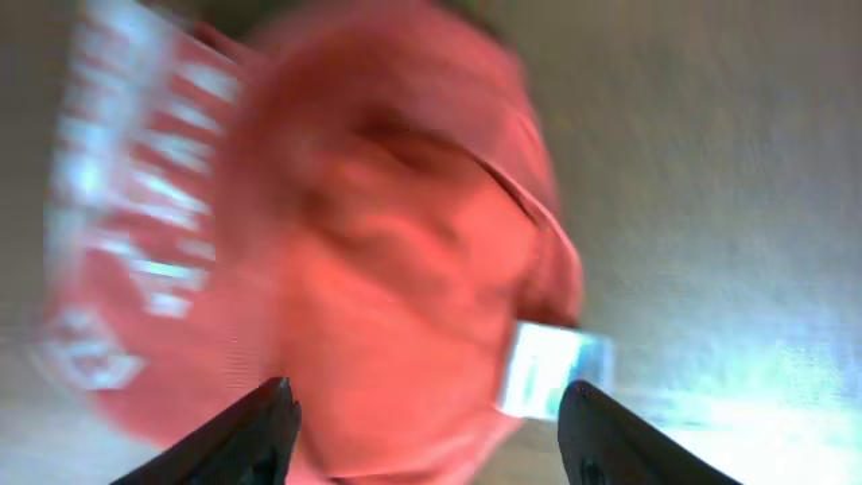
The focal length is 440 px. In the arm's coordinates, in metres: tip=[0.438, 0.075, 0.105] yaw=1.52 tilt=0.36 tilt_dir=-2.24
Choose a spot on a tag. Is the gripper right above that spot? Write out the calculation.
Tag: pixel (552, 371)
Going straight down, the gripper lands at: (493, 278)
Gap right in the image: about 0.027 m
Gap up in the image: about -0.045 m
Image right, in the arm's axes = (cos(yaw), sin(yaw)) = (cos(1.52), sin(1.52)) = (0.051, 0.999)
Image up, in the arm's axes = (-sin(yaw), cos(yaw)) = (-0.999, 0.051)
Move = gap right * image right + gap up * image up = 0.027 * (0.051, 0.999) + (-0.045) * (-0.999, 0.051) = (0.046, 0.025) m
New position = tip + move = (0.438, 0.075) + (0.046, 0.025) = (0.484, 0.100) m
Length of the move = sqrt(0.046^2 + 0.025^2) = 0.052 m
Lined up (within 0.02 m)? 0.052 >= 0.02, so no
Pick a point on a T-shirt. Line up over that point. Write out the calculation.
T-shirt: pixel (364, 256)
Going straight down, the gripper lands at: (493, 278)
Gap right in the image: about -0.051 m
Gap up in the image: about 0.008 m
Image right, in the arm's axes = (cos(yaw), sin(yaw)) = (cos(1.52), sin(1.52)) = (0.051, 0.999)
Image up, in the arm's axes = (-sin(yaw), cos(yaw)) = (-0.999, 0.051)
Move = gap right * image right + gap up * image up = -0.051 * (0.051, 0.999) + 0.008 * (-0.999, 0.051) = (-0.011, -0.051) m
New position = tip + move = (0.438, 0.075) + (-0.011, -0.051) = (0.427, 0.024) m
Length of the move = sqrt((-0.011)^2 + (-0.051)^2) = 0.052 m
Lined up to begin with (within 0.02 m)? 0.052 >= 0.02, so no
